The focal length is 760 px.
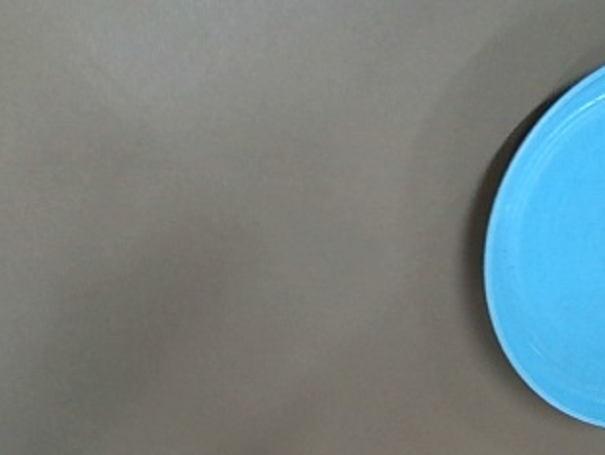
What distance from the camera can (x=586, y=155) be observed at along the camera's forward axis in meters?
0.38

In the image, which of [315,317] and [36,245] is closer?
[36,245]

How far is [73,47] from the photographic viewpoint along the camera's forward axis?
0.34m

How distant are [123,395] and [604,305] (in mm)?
255

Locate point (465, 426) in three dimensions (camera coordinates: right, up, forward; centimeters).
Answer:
(8.9, -10.9, 40.8)

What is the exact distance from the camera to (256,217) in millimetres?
370

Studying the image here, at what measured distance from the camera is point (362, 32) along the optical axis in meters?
0.36

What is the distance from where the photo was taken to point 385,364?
394 mm

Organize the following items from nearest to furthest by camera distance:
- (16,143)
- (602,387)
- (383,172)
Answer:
(16,143)
(383,172)
(602,387)

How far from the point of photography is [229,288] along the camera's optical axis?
14.73 inches

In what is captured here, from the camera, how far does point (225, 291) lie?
1.228ft

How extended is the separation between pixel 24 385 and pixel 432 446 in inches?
8.58

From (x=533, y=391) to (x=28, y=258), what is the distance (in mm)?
260

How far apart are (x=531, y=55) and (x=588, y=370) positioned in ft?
0.54

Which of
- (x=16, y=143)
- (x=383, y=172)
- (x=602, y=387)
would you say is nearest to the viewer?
(x=16, y=143)

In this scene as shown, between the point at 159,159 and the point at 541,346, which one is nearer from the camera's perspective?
the point at 159,159

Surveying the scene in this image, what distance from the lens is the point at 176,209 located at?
363 mm

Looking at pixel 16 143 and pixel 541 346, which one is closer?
pixel 16 143

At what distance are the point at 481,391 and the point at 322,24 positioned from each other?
0.679 ft

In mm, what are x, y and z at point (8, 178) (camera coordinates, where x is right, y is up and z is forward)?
(-136, 22, 349)

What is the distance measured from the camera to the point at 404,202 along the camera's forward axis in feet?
1.25

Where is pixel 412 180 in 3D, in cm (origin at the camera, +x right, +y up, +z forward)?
(5.4, 2.2, 37.8)

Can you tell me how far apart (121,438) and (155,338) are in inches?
2.25
